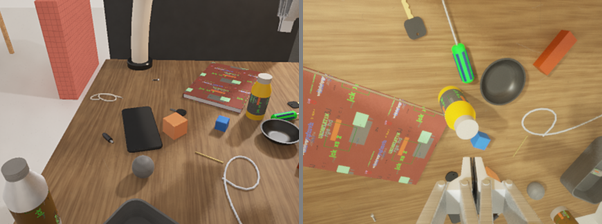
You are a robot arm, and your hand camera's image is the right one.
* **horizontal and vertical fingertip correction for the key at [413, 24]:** 7.5cm left / 11.1cm up
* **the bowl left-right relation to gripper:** right
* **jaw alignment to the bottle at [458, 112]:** 1.2cm left / 0.1cm up
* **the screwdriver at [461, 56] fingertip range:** 19.4cm
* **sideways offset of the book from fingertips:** 18.1cm left
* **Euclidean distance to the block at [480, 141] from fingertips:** 22.1cm
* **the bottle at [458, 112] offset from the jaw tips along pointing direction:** 11.7cm
